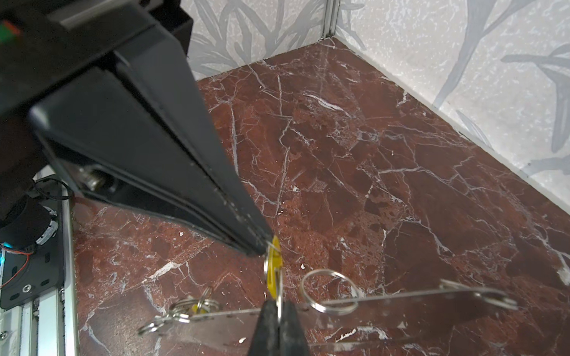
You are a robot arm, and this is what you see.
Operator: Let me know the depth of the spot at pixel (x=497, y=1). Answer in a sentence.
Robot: The range from the camera to the spot at pixel (x=497, y=1) is 43.8 centimetres.
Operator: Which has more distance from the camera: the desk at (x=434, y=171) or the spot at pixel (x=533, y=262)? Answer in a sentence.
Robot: Of the spot at pixel (x=533, y=262) and the desk at (x=434, y=171), the one sitting further away is the desk at (x=434, y=171).
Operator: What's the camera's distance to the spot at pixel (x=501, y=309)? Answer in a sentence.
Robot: Seen from the camera, the spot at pixel (x=501, y=309) lies at a depth of 35.7 centimetres.
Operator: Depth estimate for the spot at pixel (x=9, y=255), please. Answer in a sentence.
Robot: The spot at pixel (x=9, y=255) is at a depth of 36.3 centimetres.
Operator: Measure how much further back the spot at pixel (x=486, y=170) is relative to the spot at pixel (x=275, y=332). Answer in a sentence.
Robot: The spot at pixel (x=486, y=170) is more remote from the camera than the spot at pixel (x=275, y=332) by 40.6 centimetres.
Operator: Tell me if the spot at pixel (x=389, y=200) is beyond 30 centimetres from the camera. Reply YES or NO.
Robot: YES
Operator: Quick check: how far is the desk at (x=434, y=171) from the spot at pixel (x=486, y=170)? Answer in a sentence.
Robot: The desk at (x=434, y=171) and the spot at pixel (x=486, y=170) sit about 9.5 centimetres from each other.
